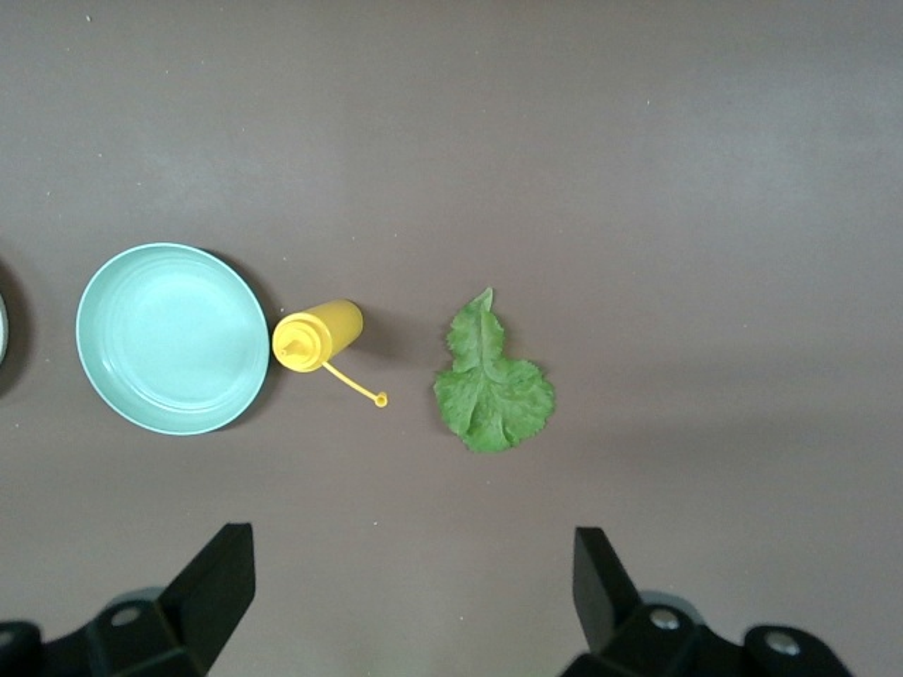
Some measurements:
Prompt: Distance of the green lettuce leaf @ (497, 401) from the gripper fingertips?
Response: ~0.405 m

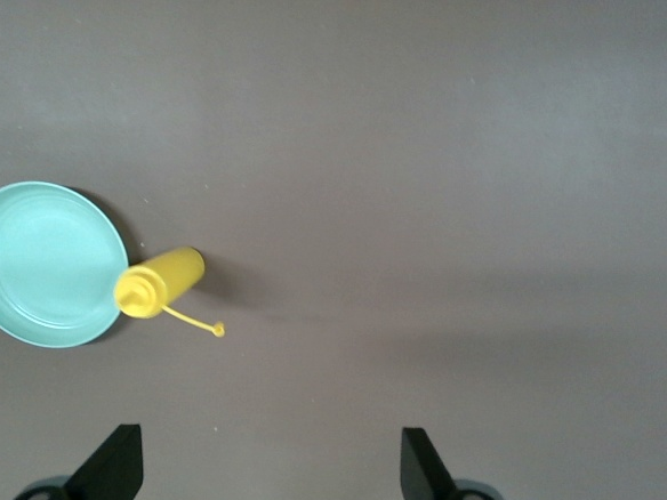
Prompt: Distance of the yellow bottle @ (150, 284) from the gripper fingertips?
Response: ~0.253 m

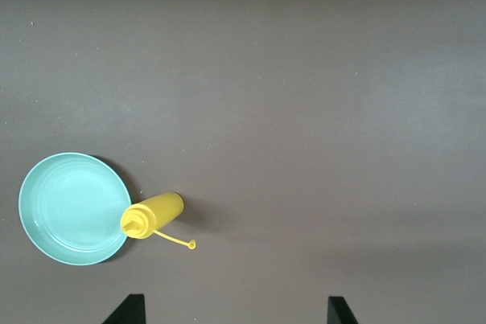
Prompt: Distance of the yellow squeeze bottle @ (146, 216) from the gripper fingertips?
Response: ~0.269 m

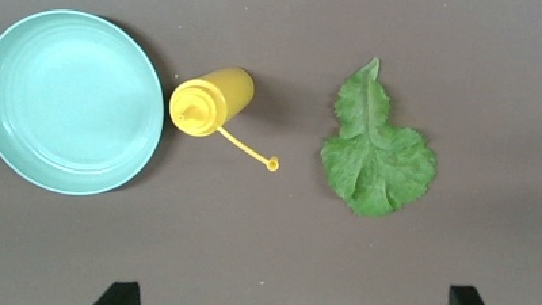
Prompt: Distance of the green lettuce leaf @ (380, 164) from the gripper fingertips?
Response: ~0.406 m

